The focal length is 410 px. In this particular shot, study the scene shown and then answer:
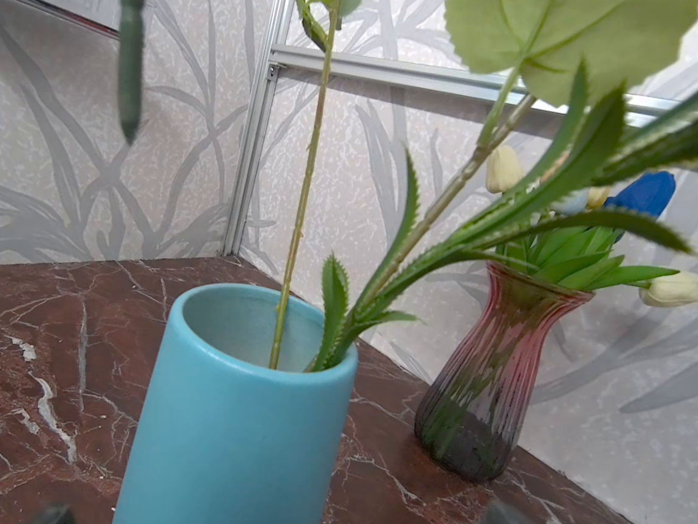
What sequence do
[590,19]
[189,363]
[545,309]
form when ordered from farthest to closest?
[545,309] > [590,19] > [189,363]

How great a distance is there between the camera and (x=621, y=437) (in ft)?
1.825

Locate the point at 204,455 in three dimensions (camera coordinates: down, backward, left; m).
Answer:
(0.057, -0.120, 0.045)

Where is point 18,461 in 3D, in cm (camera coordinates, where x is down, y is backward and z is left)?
(14.8, -27.7, 26.0)

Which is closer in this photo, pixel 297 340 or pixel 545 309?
pixel 297 340

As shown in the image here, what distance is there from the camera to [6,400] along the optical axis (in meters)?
0.322

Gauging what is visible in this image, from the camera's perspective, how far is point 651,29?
14.8cm

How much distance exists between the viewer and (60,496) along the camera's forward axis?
0.268m

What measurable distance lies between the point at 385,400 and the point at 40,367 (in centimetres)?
41.2

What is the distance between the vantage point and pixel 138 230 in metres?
0.760

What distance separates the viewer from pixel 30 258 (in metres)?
0.618

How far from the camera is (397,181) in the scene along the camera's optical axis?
0.717 metres

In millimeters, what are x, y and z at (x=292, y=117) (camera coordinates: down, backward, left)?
(-270, -839, 121)

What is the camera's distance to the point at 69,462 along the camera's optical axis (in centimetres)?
29.5

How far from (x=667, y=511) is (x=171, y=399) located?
2.045 ft

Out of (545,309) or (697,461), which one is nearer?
(545,309)

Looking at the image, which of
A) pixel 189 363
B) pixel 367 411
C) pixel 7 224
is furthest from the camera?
pixel 7 224

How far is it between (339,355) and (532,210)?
71mm

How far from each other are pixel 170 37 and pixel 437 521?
2.519ft

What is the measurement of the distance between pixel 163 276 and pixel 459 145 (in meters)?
0.510

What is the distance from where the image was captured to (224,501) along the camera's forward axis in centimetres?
12.2

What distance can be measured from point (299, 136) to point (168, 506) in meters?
0.773

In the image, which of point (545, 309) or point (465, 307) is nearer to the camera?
point (545, 309)
